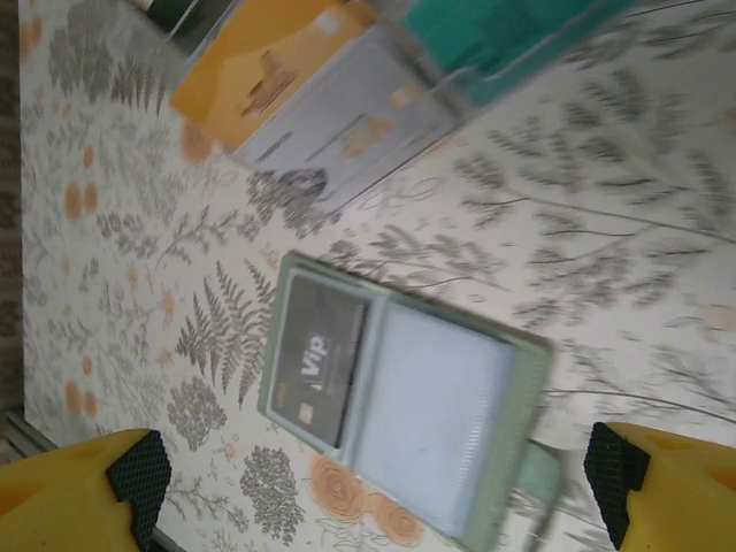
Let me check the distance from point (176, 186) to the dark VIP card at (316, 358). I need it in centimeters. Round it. 18
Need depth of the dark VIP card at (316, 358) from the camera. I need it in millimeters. 249
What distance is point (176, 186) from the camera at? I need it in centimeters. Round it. 34
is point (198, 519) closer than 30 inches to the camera yep
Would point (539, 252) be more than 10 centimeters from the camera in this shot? yep
